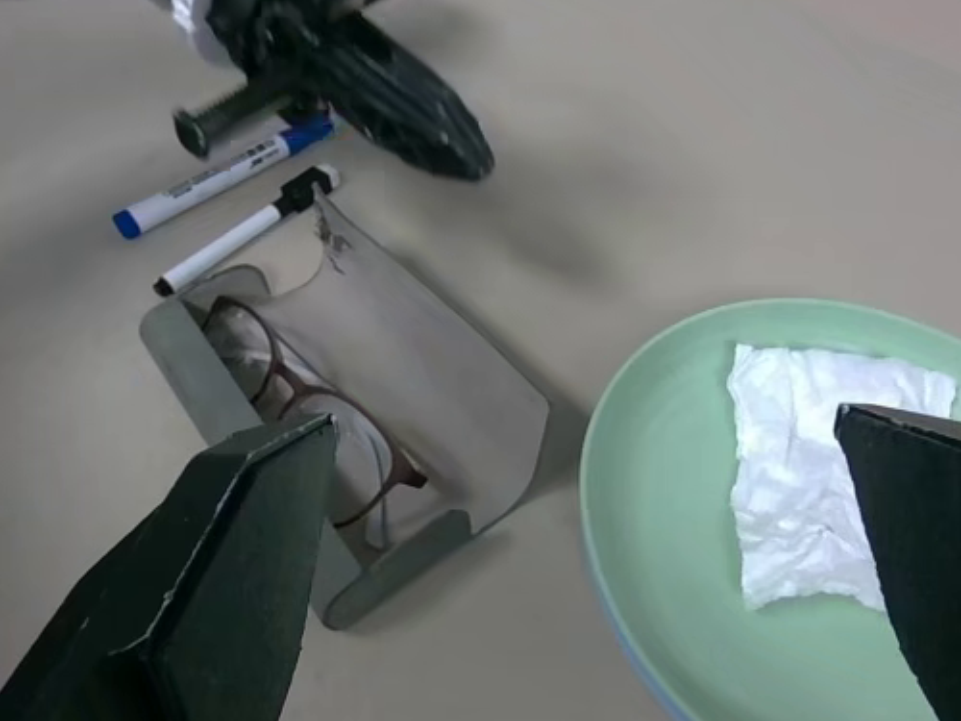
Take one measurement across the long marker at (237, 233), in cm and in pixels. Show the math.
Actual span ≈ 10.2 cm
Endpoints: (155, 286), (334, 171)
Span in the image = sqrt((334 - 155)^2 + (286 - 171)^2) = 213 px
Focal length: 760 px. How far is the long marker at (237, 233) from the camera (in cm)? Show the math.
Depth = focal length * actual span / span in the image = 760 * 10.2 / 213 = 36.4 cm
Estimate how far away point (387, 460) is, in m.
0.277
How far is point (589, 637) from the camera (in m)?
0.239
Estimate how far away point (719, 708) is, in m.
0.216
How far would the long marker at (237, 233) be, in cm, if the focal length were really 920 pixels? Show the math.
Depth = focal length * actual span / span in the image = 920 * 10.2 / 213 = 44.1 cm
